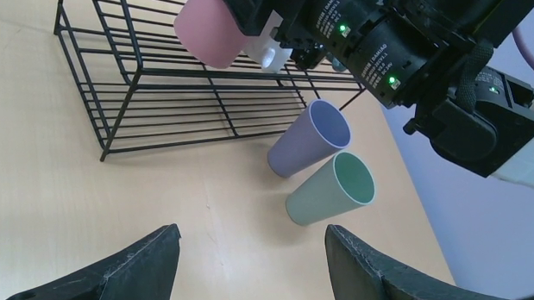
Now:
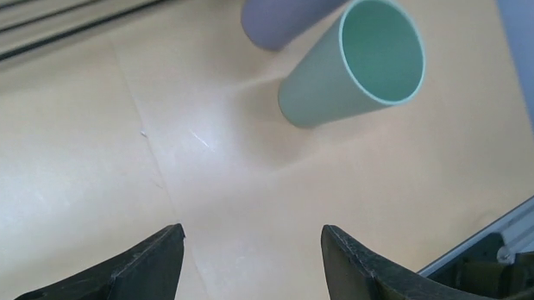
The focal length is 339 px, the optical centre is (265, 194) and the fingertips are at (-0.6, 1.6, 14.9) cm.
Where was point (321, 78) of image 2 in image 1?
[320, 188]
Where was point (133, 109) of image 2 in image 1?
[204, 191]
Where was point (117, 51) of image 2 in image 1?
[200, 159]
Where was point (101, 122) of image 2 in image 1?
[186, 194]
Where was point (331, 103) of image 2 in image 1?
[325, 204]
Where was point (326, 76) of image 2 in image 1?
[322, 187]
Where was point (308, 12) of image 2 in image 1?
[313, 155]
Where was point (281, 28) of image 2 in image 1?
[294, 163]
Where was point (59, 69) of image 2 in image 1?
[169, 161]
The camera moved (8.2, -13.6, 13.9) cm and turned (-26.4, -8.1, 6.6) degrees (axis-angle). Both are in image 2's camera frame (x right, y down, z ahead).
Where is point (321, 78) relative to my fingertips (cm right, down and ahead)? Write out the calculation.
Same point in image 1: (320, 188)
Lens distortion: small
With the camera's turn undone = (320, 188) rotated by (26.4, 8.1, -6.6) degrees = (371, 4)
Shift in y = 4 − 78 = -74 px
Pixels from centre = 4 − 194 = -190 px
Depth = (focal length × move down − pixels from centre × move ahead) / shift = (339 × (-13.6) − (-190) × 13.9) / (-74) = (-4610.4 − (-2641)) / (-74) = -1969.4 / (-74) = 26.6 cm
Right of the camera = (x − centre x) × depth / focal length = (321 − 265) × 26.6 / 339 = 4.4 cm
Down from the camera = (y − centre y) × depth / focal length = (78 − 194) × 26.6 / 339 = -9.1 cm
From the fingertips = (right, down, depth) − fingertips = (4.4, -9.1, 26.6) − (-0.6, 1.6, 14.9) = (5.0, -10.7, 11.7) cm
If I closed now, would that point be between the fingertips? no
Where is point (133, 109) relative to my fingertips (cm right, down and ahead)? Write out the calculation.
Same point in image 1: (204, 191)
Lens distortion: small
With the camera's turn undone = (204, 191) rotated by (26.4, 8.1, -6.6) degrees = (239, 29)
Shift in x = 239 − 133 = 106 px
Pixels from centre = 239 − 265 = -26 px
Depth = (focal length × move right − pixels from centre × move ahead) / shift = (339 × 8.2 − (-26) × 13.9) / 106 = (2779.8 − (-361.4)) / 106 = 3141.2 / 106 = 29.6 cm
Right of the camera ≈ -11.7 cm
Down from the camera ≈ -7.5 cm
From the fingertips = (right, down, depth) − fingertips = (-11.7, -7.5, 29.6) − (-0.6, 1.6, 14.9) = (-11.1, -9.1, 14.7) cm
If I closed now, would that point be between the fingertips? no
